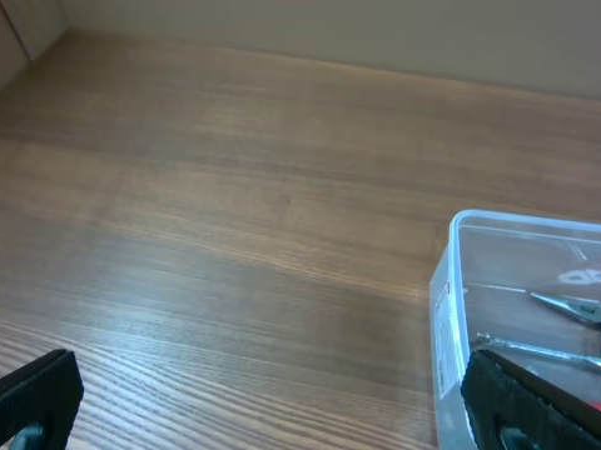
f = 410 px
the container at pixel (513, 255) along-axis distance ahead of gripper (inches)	9.6
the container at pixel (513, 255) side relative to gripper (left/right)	right
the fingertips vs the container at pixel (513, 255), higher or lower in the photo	lower
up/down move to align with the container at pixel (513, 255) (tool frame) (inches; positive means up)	-4.4
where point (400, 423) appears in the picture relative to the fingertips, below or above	below
